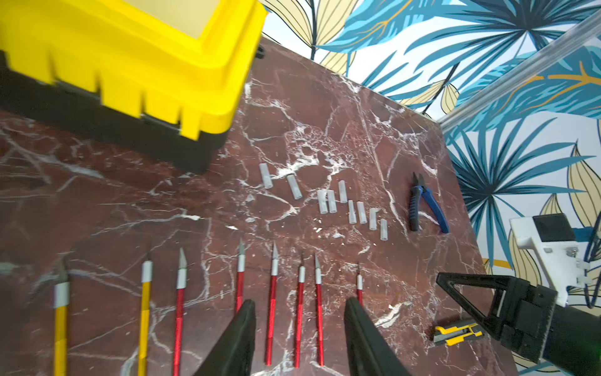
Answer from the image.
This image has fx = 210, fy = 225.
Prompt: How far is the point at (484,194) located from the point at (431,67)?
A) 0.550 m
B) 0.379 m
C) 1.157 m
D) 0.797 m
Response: B)

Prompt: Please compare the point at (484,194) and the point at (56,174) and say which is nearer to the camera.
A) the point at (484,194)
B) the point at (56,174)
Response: B)

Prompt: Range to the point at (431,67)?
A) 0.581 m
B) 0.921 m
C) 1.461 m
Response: A)

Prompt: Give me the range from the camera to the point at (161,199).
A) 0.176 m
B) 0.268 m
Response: B)

